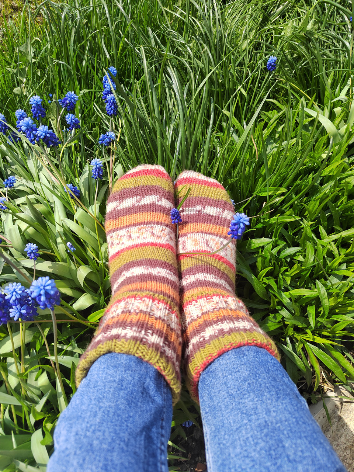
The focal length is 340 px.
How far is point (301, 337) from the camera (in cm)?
42.7
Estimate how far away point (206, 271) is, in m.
0.46
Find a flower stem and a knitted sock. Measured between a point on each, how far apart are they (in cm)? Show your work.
Flower stem: at (56, 354), depth ≈ 32.0 cm
Knitted sock: at (142, 276), depth ≈ 42.5 cm
Difference across the image ≈ 9.3 cm
Depth difference = 42.5 - 32.0 = 10.5 cm
Total distance = √(difference across the image² + depth difference²) = √(9.3² + 10.5²) = 14.0 cm
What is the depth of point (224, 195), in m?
0.53
